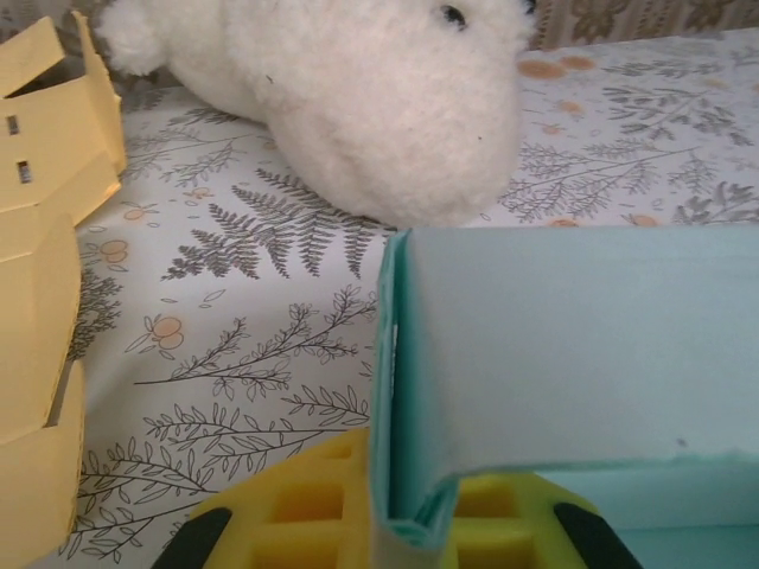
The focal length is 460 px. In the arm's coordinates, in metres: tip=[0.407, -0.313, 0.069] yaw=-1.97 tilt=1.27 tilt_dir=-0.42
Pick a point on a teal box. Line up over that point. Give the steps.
Teal box: pixel (586, 358)
Where the gripper would land: (383, 539)
Error right in the picture: about 0.027 m
Error up in the picture: about -0.004 m
Picture right, in the arm's axes = (cos(yaw), sin(yaw)) = (cos(-1.97), sin(-1.97)) = (-0.389, -0.921)
Picture up, in the arm's axes = (-sin(yaw), cos(yaw)) = (0.921, -0.389)
Move = error right * picture right + error up * picture up = 0.027 * (-0.389, -0.921) + (-0.004) * (0.921, -0.389) = (-0.014, -0.023) m
Target = tip + move = (0.407, -0.313) + (-0.014, -0.023) = (0.393, -0.336) m
Distance to move = sqrt((-0.014)^2 + (-0.023)^2) = 0.027 m
Lined up already (within 0.02 m)? 0.027 >= 0.02, so no
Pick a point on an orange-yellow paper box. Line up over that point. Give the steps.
Orange-yellow paper box: pixel (62, 139)
Where the gripper would land: (383, 539)
Error right in the picture: about -0.178 m
Error up in the picture: about 0.195 m
Picture right, in the arm's axes = (cos(yaw), sin(yaw)) = (cos(-1.97), sin(-1.97)) = (-0.389, -0.921)
Picture up, in the arm's axes = (-sin(yaw), cos(yaw)) = (0.921, -0.389)
Move = error right * picture right + error up * picture up = -0.178 * (-0.389, -0.921) + 0.195 * (0.921, -0.389) = (0.249, 0.088) m
Target = tip + move = (0.407, -0.313) + (0.249, 0.088) = (0.656, -0.225) m
Distance to move = sqrt(0.249^2 + 0.088^2) = 0.264 m
Lined up already (within 0.02 m)? 0.264 >= 0.02, so no
